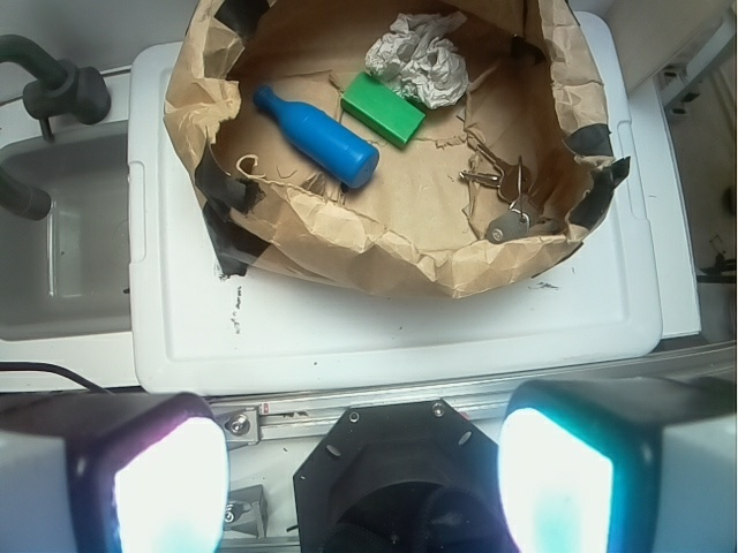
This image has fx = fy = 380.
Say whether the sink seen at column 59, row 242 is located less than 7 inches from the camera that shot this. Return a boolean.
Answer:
false
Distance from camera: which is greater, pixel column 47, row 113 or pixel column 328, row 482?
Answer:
I'd go with pixel column 47, row 113.
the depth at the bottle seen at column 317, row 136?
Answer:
The camera is 10.4 inches from the bottle seen at column 317, row 136.
